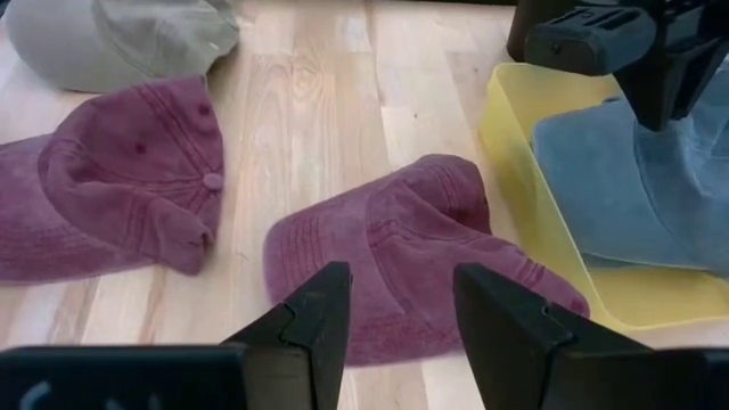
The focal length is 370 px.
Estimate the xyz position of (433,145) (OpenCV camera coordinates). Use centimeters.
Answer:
(6.8, -6.5, 37.8)

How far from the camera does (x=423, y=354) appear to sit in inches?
10.23

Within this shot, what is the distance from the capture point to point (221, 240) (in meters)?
0.30

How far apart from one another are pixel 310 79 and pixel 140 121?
0.584 ft

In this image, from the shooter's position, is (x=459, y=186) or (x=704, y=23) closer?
(x=704, y=23)

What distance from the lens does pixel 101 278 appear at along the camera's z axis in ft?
0.91

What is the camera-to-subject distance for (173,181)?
317mm

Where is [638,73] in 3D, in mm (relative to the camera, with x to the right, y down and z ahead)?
(165, -82, 223)

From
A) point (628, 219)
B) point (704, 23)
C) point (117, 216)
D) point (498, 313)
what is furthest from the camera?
point (628, 219)

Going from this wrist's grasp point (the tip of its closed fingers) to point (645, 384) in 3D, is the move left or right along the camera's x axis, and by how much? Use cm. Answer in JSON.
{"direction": "right", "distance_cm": 2.2}

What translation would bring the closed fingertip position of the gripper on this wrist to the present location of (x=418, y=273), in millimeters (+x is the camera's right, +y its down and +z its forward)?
(24, 25, 138)

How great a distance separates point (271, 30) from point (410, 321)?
0.39 meters

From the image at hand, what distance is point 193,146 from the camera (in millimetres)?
336

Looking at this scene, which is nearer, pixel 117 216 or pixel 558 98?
pixel 117 216

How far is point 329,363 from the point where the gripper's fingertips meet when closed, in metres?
0.04

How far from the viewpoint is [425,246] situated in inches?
10.07

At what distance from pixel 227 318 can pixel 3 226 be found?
0.543 ft

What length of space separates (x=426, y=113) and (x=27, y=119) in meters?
0.39

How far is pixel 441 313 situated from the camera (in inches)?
9.77

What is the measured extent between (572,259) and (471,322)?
212 mm

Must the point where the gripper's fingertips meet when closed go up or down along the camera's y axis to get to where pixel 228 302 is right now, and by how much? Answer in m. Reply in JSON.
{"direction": "down", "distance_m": 0.052}

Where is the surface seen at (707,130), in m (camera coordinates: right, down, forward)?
(0.240, -0.055, 0.258)

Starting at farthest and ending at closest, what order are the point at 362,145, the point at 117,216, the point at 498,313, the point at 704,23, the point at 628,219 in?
the point at 362,145
the point at 628,219
the point at 117,216
the point at 704,23
the point at 498,313

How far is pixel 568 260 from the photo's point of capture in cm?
26.9

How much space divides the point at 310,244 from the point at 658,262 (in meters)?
0.28

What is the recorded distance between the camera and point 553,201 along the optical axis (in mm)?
282

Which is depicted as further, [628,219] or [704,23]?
[628,219]
